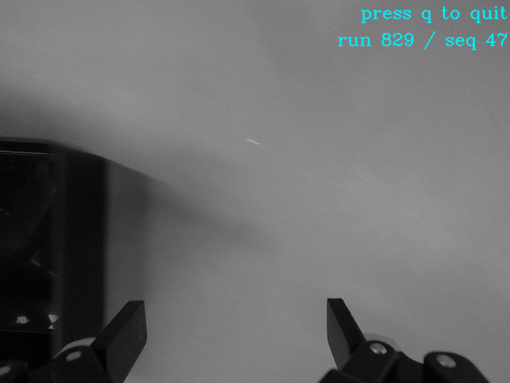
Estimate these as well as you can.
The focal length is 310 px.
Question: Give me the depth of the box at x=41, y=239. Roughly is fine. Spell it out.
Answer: thirty-five centimetres

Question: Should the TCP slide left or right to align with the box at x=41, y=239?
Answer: left

